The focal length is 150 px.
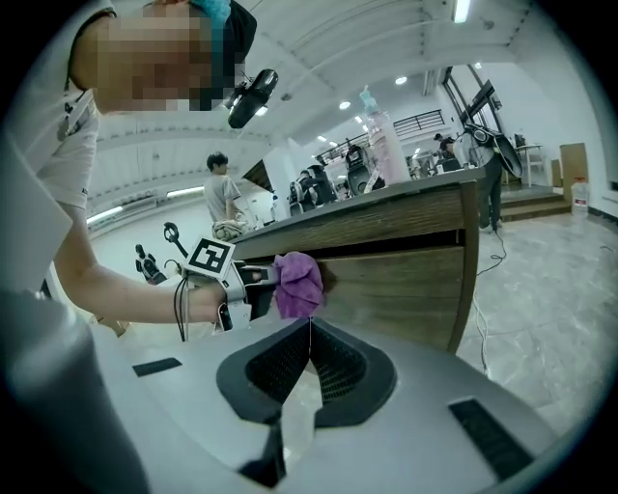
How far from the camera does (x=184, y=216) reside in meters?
3.826

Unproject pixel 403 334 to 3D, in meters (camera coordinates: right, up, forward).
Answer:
(0.170, -0.161, 0.222)

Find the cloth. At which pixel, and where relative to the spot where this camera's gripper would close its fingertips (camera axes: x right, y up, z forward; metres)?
(296, 283), offset (-0.019, -0.012, 0.155)

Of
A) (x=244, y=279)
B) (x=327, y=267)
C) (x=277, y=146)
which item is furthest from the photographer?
(x=277, y=146)

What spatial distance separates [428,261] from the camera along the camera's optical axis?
0.535 ft

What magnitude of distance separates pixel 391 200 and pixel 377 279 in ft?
0.394

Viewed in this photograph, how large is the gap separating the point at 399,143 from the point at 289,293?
0.337m

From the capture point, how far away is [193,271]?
17.9 cm

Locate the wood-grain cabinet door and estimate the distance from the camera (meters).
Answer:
(406, 289), 0.194 meters

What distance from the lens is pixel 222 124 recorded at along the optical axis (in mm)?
1998

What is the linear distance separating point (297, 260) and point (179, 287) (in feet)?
0.670

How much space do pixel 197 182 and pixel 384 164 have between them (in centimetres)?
476.8

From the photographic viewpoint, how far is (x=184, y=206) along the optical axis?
3.805m

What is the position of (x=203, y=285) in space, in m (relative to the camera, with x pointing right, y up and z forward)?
(-0.170, -0.059, 0.198)

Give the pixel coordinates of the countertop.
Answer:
[388,191]

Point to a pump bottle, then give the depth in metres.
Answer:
(384,145), 0.204 metres

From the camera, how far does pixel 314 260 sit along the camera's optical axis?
0.265 metres

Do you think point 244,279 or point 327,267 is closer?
point 244,279

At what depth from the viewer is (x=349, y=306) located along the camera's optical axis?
267mm

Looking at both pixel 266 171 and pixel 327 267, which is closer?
pixel 327 267

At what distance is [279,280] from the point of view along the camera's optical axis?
0.881 feet
